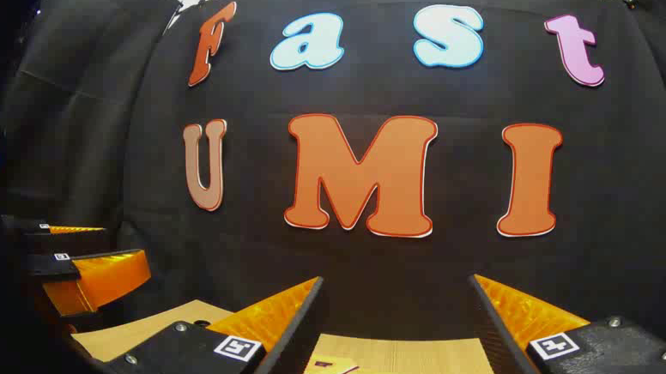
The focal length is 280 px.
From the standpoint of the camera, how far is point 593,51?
463mm

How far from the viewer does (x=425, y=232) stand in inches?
22.79

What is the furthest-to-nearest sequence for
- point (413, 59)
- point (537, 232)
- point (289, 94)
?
point (289, 94), point (413, 59), point (537, 232)

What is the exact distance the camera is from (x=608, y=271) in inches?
17.77

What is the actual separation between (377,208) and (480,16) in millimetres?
688

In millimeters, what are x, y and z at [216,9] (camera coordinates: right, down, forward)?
(-485, -706, 746)

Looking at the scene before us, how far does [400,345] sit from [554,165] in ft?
2.230

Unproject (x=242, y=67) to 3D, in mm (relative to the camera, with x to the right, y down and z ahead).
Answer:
(-290, -388, 720)

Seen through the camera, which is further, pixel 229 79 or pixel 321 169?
pixel 229 79

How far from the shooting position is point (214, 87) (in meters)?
0.735

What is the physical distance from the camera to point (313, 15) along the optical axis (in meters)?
0.685

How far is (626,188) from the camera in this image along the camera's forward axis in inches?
17.19

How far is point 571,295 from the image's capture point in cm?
49.1

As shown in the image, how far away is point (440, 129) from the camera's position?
0.570 meters

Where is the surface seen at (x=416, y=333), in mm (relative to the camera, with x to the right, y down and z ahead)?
(195, 452, 616)

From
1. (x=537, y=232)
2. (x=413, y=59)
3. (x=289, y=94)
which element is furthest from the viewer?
(x=289, y=94)

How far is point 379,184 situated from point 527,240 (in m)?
0.391

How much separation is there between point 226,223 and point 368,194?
416 millimetres

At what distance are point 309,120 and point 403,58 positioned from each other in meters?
0.297

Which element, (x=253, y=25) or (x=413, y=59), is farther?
(x=253, y=25)

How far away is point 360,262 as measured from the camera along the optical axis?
2.055 ft

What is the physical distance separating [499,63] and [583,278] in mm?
727
